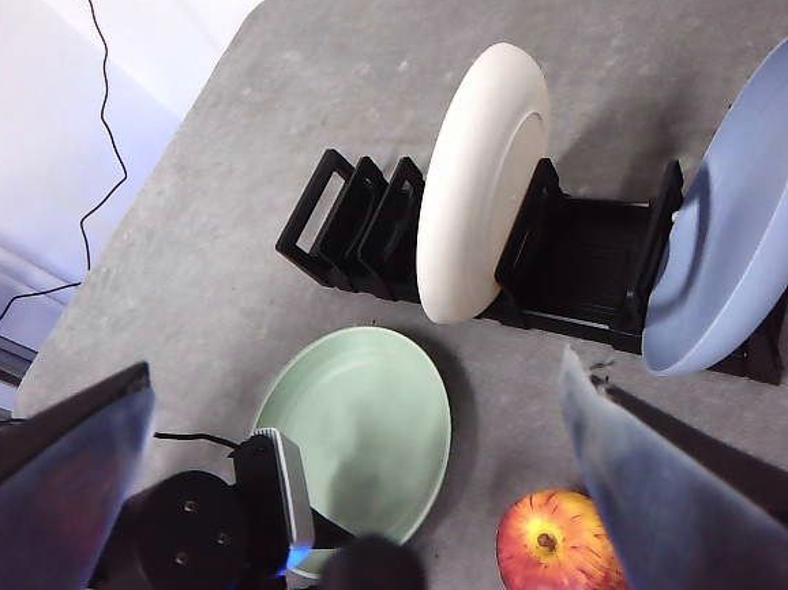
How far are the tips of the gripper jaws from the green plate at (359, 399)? 41.7 centimetres
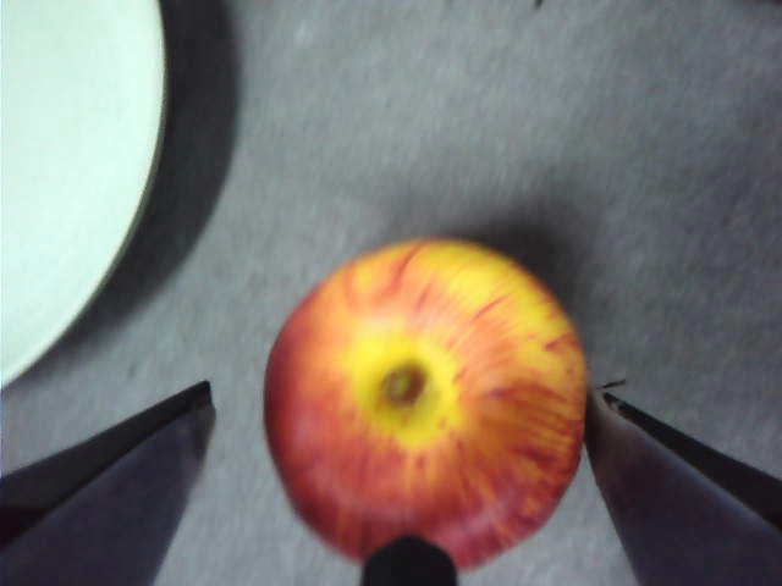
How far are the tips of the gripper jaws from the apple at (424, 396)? 2.7 centimetres
